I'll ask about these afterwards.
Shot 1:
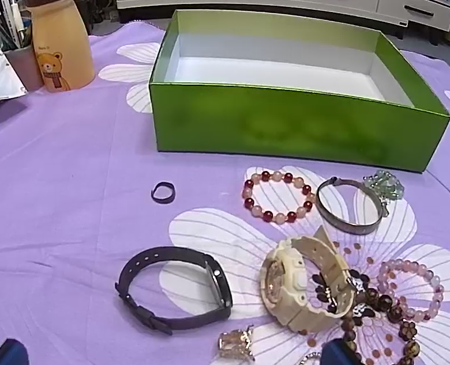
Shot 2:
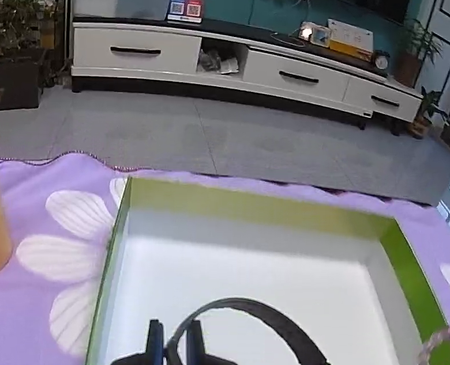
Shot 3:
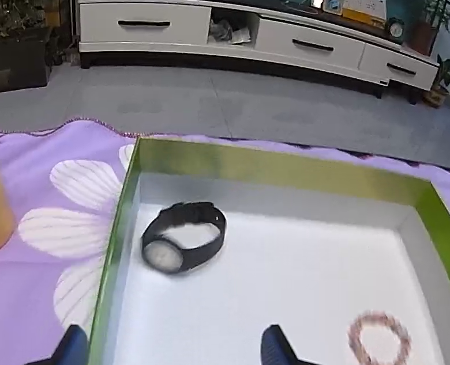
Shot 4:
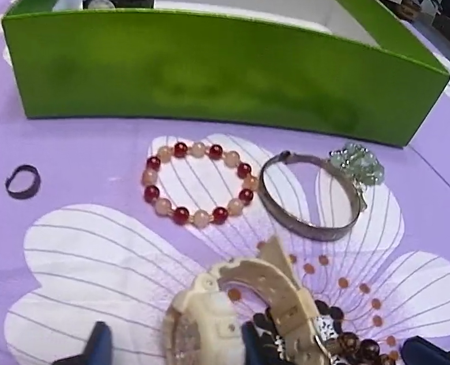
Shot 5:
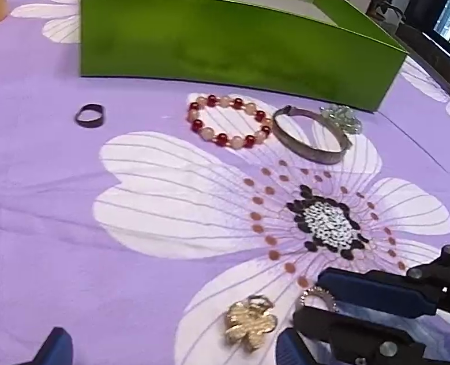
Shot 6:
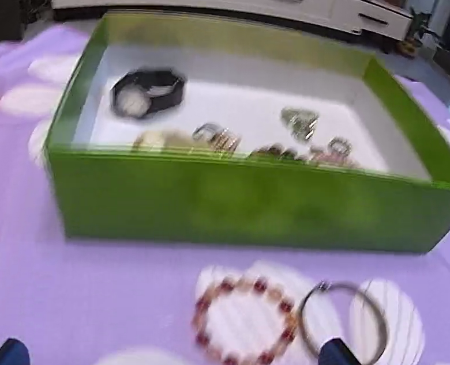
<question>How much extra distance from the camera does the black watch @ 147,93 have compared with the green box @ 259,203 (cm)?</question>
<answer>8.8</answer>
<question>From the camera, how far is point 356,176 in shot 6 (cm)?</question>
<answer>18.2</answer>
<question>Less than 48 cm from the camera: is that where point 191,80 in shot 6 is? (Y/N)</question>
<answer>Y</answer>
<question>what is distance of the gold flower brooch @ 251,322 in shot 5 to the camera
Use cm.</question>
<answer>13.9</answer>
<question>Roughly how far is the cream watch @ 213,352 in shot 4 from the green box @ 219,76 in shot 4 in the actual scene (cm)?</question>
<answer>15.1</answer>
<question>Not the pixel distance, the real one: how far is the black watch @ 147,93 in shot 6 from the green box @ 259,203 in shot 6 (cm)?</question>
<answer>14.6</answer>
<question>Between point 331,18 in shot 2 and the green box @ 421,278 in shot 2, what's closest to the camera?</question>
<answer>green box @ 421,278 in shot 2</answer>
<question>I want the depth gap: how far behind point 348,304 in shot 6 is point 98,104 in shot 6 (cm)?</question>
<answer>8.5</answer>
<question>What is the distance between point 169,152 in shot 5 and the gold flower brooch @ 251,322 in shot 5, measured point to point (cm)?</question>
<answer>11.6</answer>
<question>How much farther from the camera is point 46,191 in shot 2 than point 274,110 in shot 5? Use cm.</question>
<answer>8.4</answer>
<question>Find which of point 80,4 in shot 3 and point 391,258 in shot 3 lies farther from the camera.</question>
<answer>point 80,4 in shot 3</answer>
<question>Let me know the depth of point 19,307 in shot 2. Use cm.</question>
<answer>24.4</answer>
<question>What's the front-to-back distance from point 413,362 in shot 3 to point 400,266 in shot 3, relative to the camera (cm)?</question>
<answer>8.2</answer>
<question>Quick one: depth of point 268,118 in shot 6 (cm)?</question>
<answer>33.4</answer>
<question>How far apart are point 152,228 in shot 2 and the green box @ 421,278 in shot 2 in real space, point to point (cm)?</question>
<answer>26.5</answer>
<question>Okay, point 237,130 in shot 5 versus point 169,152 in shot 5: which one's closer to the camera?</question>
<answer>point 169,152 in shot 5</answer>
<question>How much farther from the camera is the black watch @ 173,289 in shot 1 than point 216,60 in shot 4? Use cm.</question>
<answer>4.1</answer>
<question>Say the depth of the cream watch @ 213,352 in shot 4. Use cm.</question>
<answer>9.7</answer>
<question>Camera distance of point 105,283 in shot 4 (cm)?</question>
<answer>14.3</answer>
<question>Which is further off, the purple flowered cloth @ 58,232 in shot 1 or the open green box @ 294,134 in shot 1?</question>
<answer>open green box</answer>
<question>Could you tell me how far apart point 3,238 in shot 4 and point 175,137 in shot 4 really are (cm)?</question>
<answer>11.3</answer>
